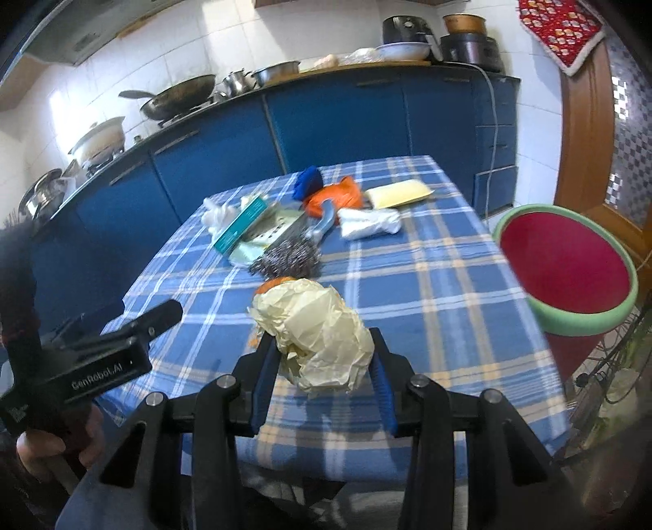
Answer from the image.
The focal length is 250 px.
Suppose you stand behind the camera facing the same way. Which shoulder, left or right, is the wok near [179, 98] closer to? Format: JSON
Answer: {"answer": "left"}
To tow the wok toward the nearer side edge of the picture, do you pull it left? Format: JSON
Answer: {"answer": "yes"}
